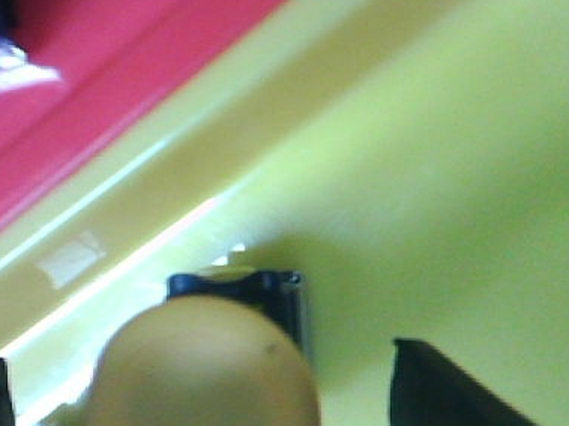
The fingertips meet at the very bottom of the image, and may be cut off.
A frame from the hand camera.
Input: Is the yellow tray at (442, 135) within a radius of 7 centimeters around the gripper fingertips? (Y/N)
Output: N
